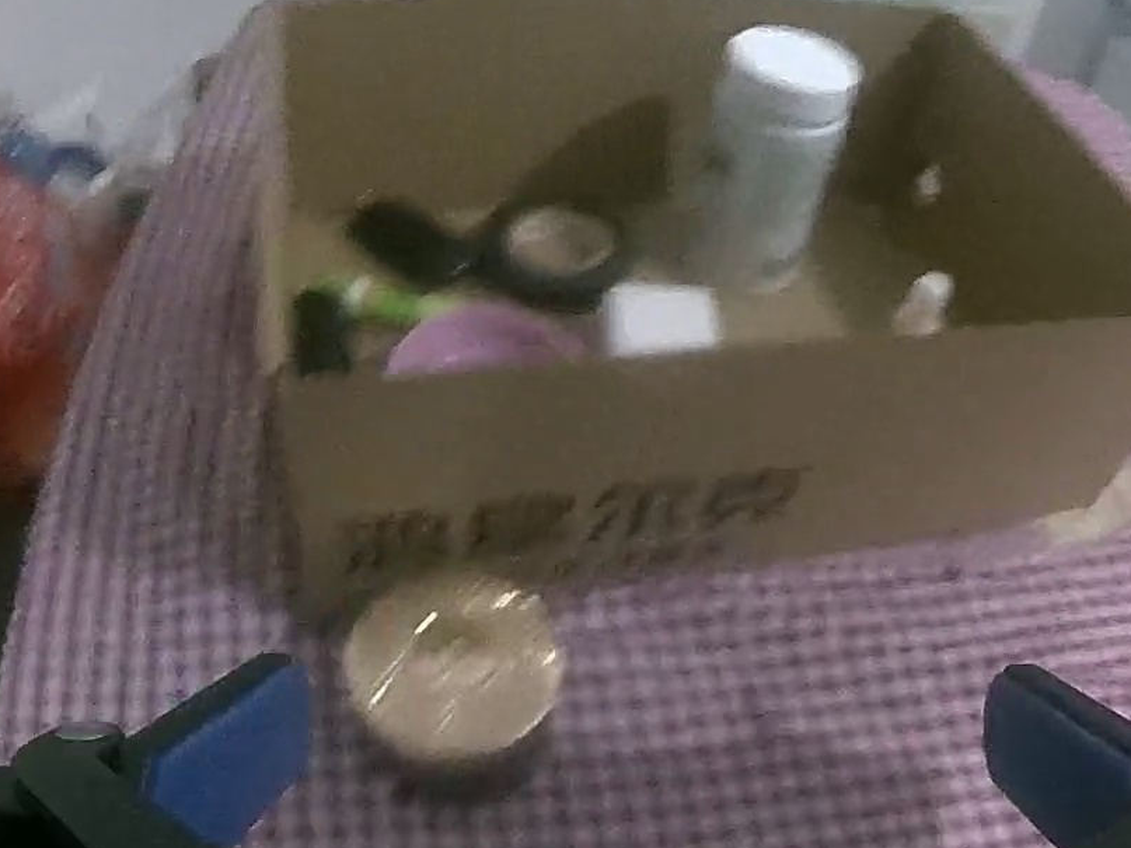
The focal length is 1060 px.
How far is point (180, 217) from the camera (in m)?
0.419
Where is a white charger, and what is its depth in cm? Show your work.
Pixel: (660, 321)
Edges: (601, 318), (721, 318)
Size in the image = 721 − 601 = 120 px
Real size ≈ 4.3 cm
Distance from the camera = focal length × real size / size in the image = 1060 × 4.3 / 120 = 38.0 cm
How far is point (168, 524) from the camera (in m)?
0.312
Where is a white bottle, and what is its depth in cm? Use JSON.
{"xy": [779, 160], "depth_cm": 38.1}
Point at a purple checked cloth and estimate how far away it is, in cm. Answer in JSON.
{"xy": [786, 693], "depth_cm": 31.2}
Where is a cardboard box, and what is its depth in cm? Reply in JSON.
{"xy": [744, 412], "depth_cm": 27.5}
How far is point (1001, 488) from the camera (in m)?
0.348
